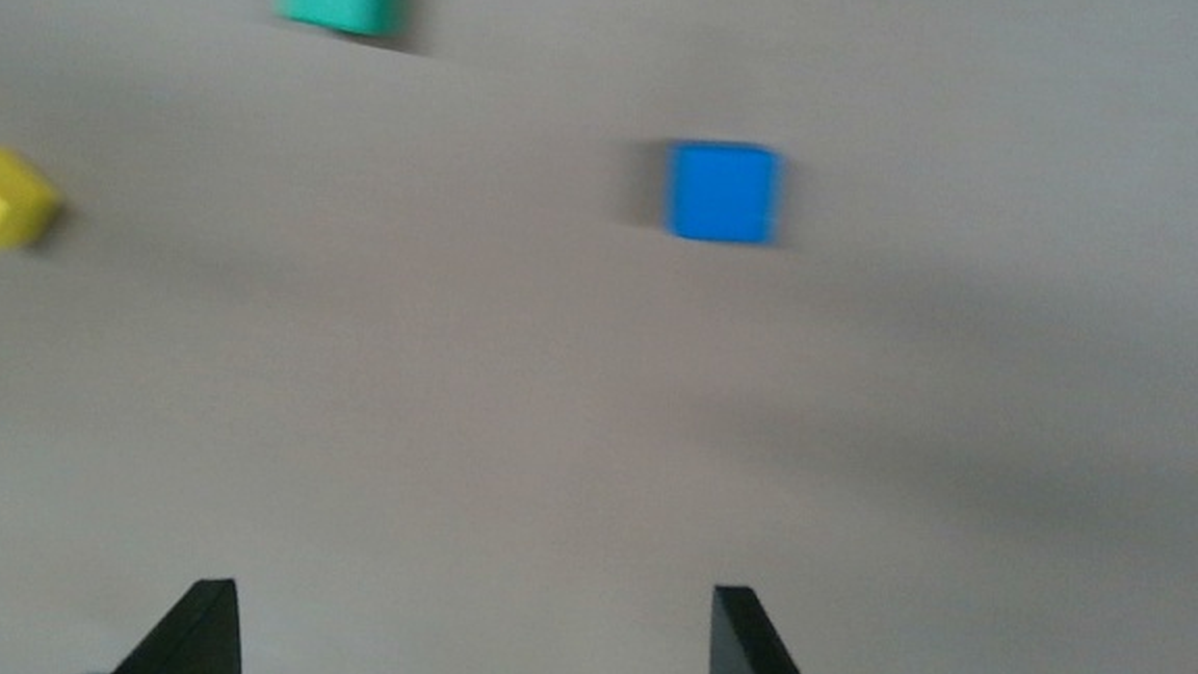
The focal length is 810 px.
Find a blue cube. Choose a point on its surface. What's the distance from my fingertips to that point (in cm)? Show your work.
Where the fingertips would meet: pixel (484, 604), depth ~ 16.4 cm
Blue cube: pixel (724, 184), depth ~ 42.5 cm
Ahead = object depth - fingertip depth = 42.5 - 16.4 = 26.1 cm
Right of the fingertips ~ 11.0 cm
Down from the fingertips ~ -12.7 cm
Total distance = sqrt(ahead**2 + right**2 + down**2) = sqrt(26.1**2 + 11.0**2 + (-12.7)**2) = 31.0 cm
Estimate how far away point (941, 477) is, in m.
0.502
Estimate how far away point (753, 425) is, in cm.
51.2
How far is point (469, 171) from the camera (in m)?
0.493
